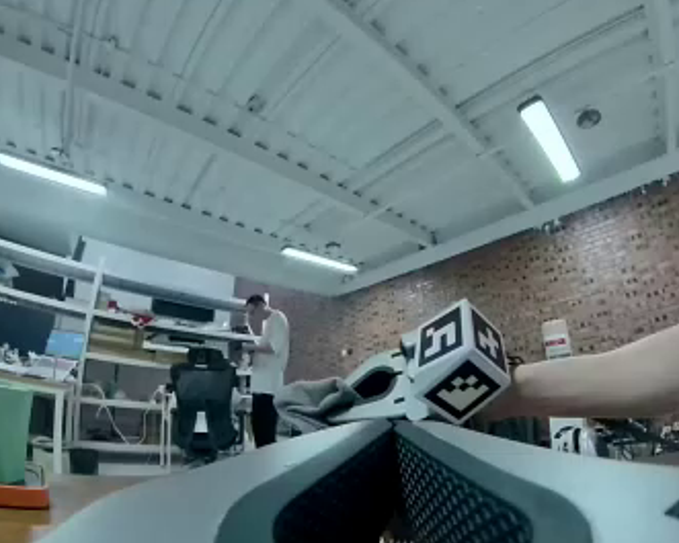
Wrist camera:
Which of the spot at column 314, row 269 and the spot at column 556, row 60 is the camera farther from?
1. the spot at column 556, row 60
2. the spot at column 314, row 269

2

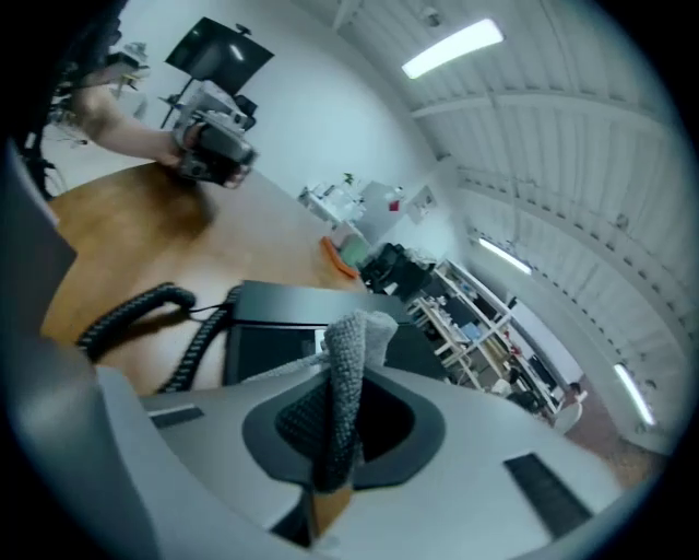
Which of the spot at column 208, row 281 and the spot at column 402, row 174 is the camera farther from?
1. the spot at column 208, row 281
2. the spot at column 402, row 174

2

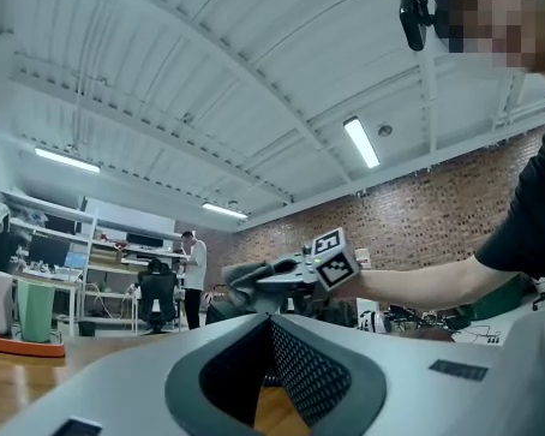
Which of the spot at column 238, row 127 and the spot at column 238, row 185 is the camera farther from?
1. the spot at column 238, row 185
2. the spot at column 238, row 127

1

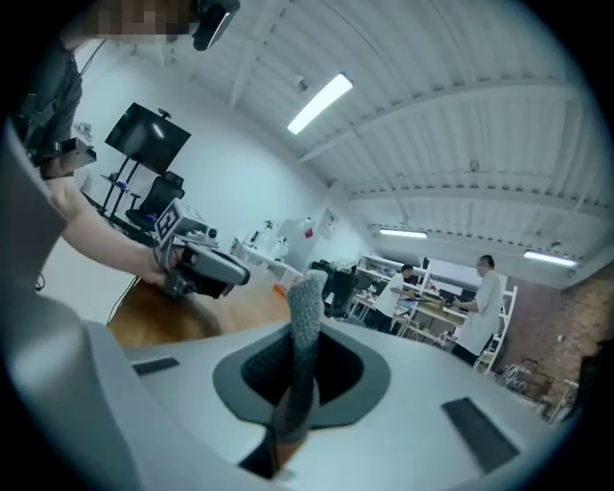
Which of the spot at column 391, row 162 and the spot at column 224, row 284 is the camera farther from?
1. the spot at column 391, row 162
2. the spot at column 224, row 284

1

